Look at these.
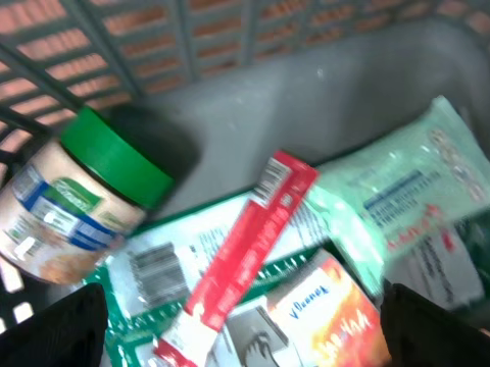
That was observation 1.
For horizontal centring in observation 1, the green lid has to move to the right.
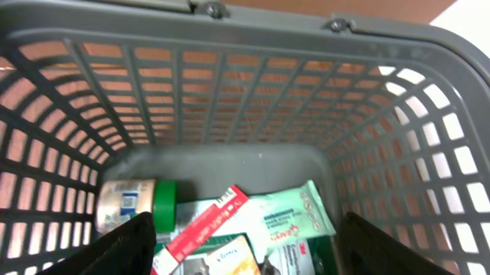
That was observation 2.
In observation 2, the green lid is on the left.
